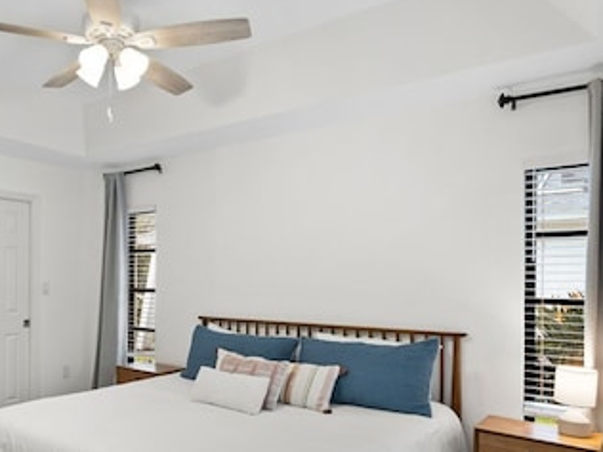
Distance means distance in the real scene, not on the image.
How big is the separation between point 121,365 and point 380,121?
9.83 ft

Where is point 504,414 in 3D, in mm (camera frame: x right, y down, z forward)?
(1161, 1138, 3384)

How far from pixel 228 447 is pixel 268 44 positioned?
2.56 m

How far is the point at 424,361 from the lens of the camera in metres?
3.21

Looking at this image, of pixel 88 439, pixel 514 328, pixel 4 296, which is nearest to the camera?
pixel 88 439

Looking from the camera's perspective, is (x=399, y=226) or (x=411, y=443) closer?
(x=411, y=443)

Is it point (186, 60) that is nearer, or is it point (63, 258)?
point (186, 60)

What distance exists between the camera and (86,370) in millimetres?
5023

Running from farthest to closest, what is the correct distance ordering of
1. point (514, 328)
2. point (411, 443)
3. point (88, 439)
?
1. point (514, 328)
2. point (411, 443)
3. point (88, 439)

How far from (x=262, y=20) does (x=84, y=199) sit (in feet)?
9.34

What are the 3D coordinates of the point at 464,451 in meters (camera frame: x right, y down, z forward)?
(0.91, 1.32, 3.24)

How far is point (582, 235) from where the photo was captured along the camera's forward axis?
3358 millimetres

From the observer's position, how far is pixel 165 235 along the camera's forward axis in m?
4.83

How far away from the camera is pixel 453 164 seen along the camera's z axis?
3.70 m

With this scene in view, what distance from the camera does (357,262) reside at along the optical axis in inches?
154

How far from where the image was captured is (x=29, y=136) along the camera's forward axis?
4.11 metres

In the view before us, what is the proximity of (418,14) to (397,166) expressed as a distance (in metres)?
0.96

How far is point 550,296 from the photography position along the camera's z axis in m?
3.39

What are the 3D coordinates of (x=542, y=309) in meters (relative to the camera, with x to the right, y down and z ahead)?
(1.33, 0.51, 3.40)

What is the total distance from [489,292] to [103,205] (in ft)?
11.8

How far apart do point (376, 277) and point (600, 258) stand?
1237 millimetres

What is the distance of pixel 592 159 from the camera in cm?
321

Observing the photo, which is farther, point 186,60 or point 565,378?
point 186,60
